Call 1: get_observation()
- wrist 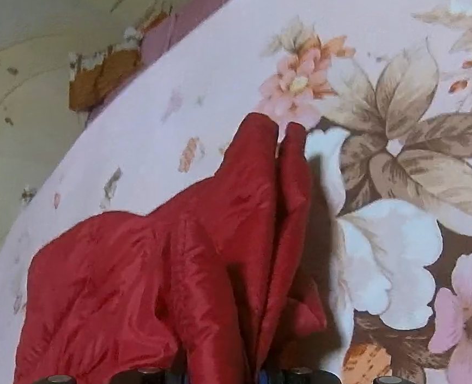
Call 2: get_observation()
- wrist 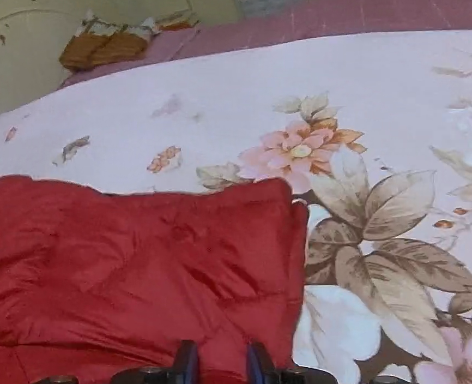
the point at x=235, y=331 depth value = 138 millimeters
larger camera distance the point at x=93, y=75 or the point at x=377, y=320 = the point at x=93, y=75
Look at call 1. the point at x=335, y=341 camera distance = 176 millimeters
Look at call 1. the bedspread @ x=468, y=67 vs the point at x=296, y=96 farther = the point at x=296, y=96
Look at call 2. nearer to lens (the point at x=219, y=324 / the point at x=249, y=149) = the point at x=219, y=324
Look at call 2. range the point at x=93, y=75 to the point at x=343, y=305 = 1617 millimeters
